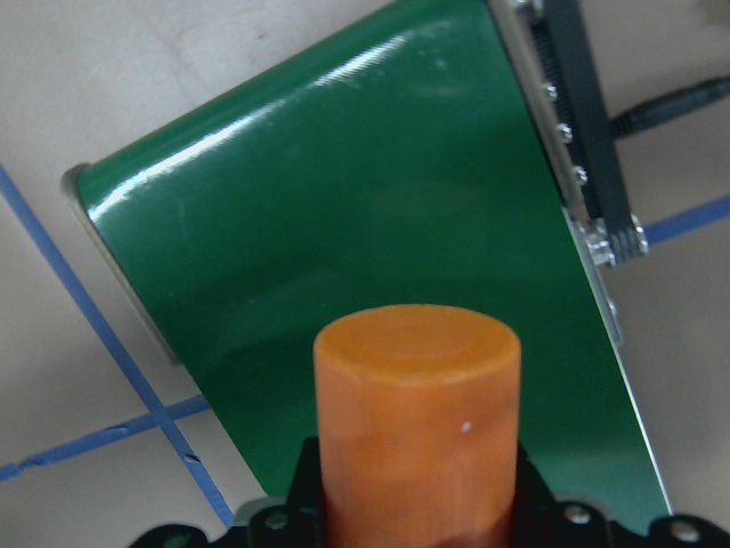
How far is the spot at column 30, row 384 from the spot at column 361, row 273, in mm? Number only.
239
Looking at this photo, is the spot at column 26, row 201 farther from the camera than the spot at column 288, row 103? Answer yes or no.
Yes
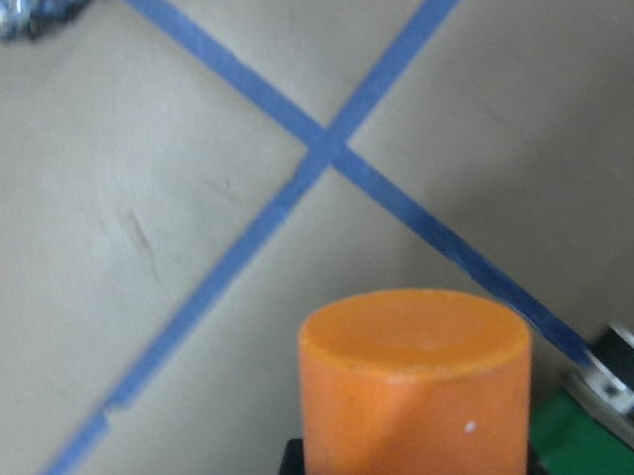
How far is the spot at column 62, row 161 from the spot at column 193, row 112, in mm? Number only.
56
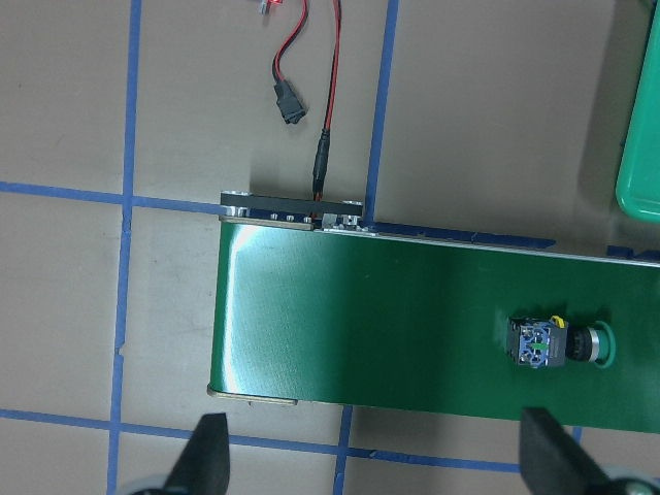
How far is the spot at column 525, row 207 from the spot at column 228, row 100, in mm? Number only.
306
